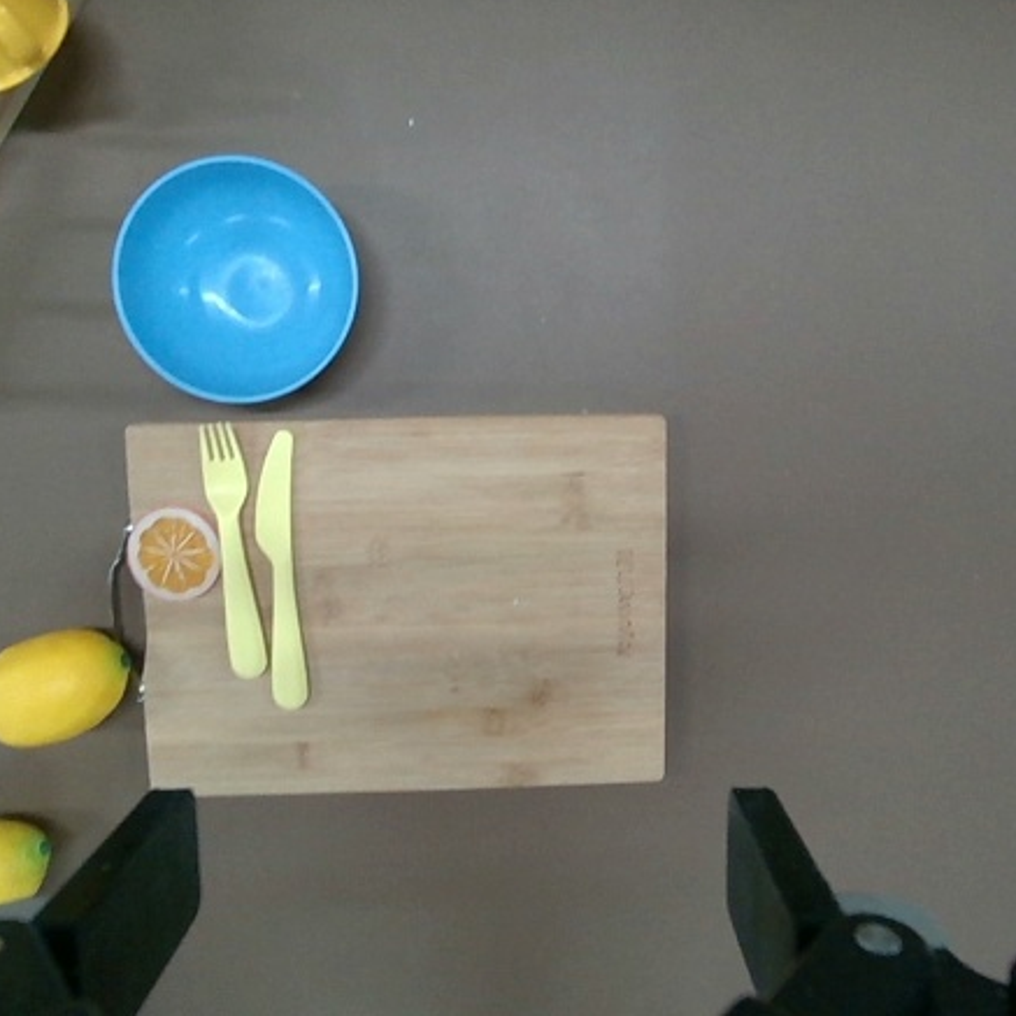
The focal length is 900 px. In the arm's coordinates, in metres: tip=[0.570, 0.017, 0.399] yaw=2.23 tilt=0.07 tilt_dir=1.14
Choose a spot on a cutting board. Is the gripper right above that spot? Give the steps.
Cutting board: at (401, 600)
Where the gripper would land: (484, 473)
Error right in the picture ≈ -0.054 m
Error up in the picture ≈ -0.078 m
Picture right, in the arm's axes = (cos(yaw), sin(yaw)) = (cos(2.23), sin(2.23)) = (-0.612, 0.790)
Picture up, in the arm's axes = (-sin(yaw), cos(yaw)) = (-0.790, -0.612)
Move = error right × picture right + error up × picture up = -0.054 × (-0.612, 0.790) + (-0.078) × (-0.790, -0.612) = (0.095, 0.005) m
Target = tip + move = (0.570, 0.017) + (0.095, 0.005) = (0.665, 0.022) m
Distance to move = √(0.095² + 0.005²) = 0.095 m
Lined up (within 0.02 m)? 0.095 ≥ 0.02, so no
